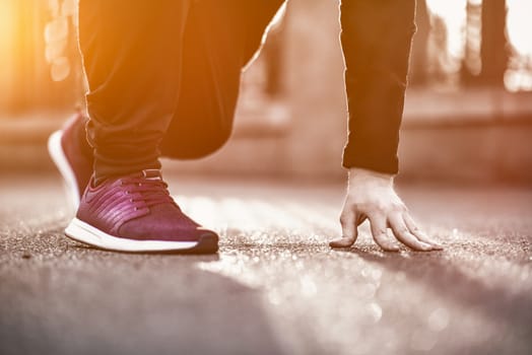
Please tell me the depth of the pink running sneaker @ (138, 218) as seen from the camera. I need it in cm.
168.3 cm

